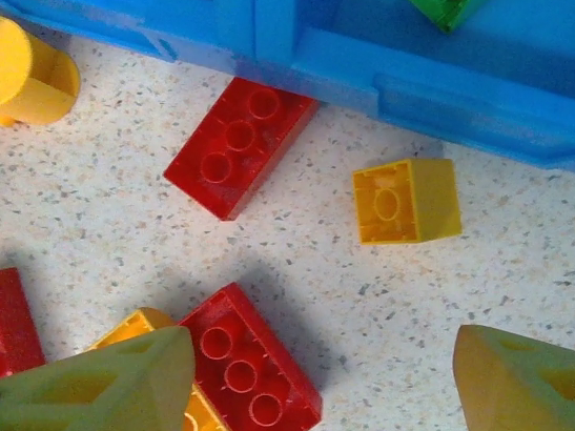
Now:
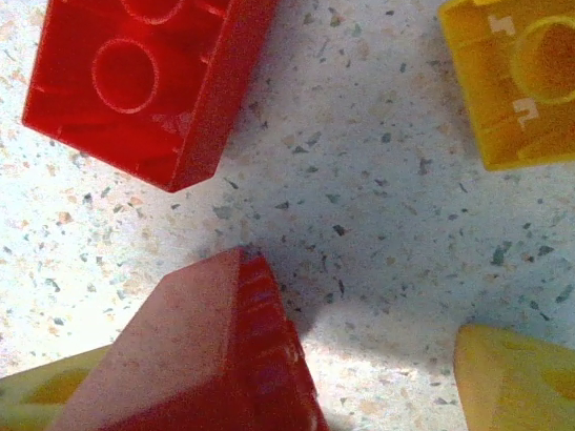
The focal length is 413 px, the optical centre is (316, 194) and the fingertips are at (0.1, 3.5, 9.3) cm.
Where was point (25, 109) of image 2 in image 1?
[166, 169]
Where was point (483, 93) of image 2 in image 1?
[363, 210]
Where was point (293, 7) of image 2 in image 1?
[292, 154]
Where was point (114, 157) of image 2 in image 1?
[199, 200]
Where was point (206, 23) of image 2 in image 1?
[256, 155]
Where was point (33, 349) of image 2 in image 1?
[90, 298]
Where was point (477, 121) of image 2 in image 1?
[360, 222]
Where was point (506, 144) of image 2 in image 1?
[368, 234]
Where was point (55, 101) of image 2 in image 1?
[181, 169]
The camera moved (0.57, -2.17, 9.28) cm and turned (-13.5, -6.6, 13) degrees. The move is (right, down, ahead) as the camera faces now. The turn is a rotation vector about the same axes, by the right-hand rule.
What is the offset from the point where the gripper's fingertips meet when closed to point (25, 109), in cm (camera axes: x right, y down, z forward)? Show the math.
In image 1: (166, 169)
Lens distortion: small
Corrected for the turn = (166, 169) rotated by (13.5, 6.6, -13) degrees = (201, 101)
Shift in x = 201 - 25 = 176 px
Pixels from centre = 201 - 316 = -115 px
Depth = (focal length * move right - pixels from centre * move ahead) / shift = (413 * 0.57 - (-115) * 9.28) / 176 = (235.41 - (-1067.2)) / 176 = 1302.61 / 176 = 7.4 cm
Right of the camera = (x - centre x) * depth / focal length = (25 - 316) * 7.4 / 413 = -5.2 cm
Down from the camera = (y - centre y) * depth / focal length = (109 - 194) * 7.4 / 413 = -1.5 cm
From the fingertips = (right, down, depth) - fingertips = (-5.2, -1.5, 7.4) - (0.1, 3.5, 9.3) = (-5.3, -5.0, -1.9) cm
Is that point where the fingertips would close? no
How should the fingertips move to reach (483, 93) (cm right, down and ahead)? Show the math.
In image 1: (363, 210)
Lens distortion: small
Corrected for the turn = (363, 210) rotated by (13.5, 6.6, -13) degrees = (405, 94)
Shift in x = 405 - 483 = -78 px
Pixels from centre = 405 - 316 = 89 px
Depth = (focal length * move right - pixels from centre * move ahead) / shift = (413 * 0.57 - 89 * 9.28) / (-78) = (235.41 - 825.92) / (-78) = -590.51 / (-78) = 7.6 cm
Right of the camera = (x - centre x) * depth / focal length = (483 - 316) * 7.6 / 413 = 3.1 cm
Down from the camera = (y - centre y) * depth / focal length = (93 - 194) * 7.6 / 413 = -1.9 cm
From the fingertips = (right, down, depth) - fingertips = (3.1, -1.9, 7.6) - (0.1, 3.5, 9.3) = (3.0, -5.4, -1.7) cm
Is that point where the fingertips would close? no
